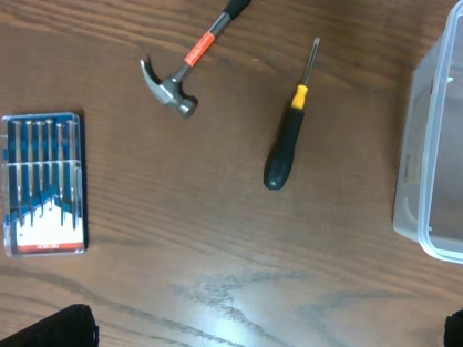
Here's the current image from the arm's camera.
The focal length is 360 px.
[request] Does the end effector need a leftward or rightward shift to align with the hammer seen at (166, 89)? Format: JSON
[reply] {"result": "left"}
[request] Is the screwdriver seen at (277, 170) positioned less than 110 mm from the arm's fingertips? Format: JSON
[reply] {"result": false}
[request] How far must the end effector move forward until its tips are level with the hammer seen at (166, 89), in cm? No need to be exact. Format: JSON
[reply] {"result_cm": 28}
